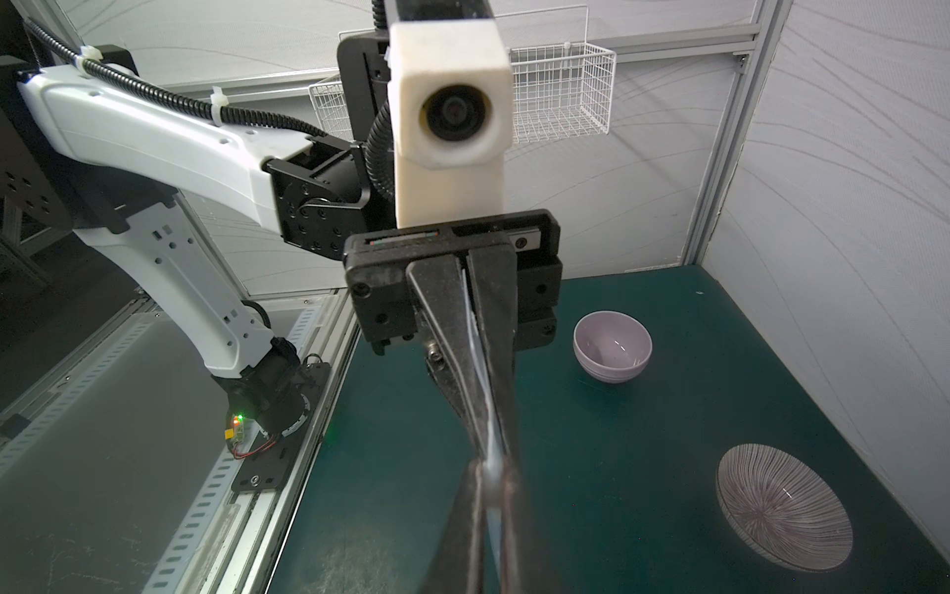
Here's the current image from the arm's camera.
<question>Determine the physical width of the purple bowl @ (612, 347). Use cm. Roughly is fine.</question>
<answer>12 cm</answer>
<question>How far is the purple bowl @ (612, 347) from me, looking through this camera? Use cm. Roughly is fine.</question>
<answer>58 cm</answer>
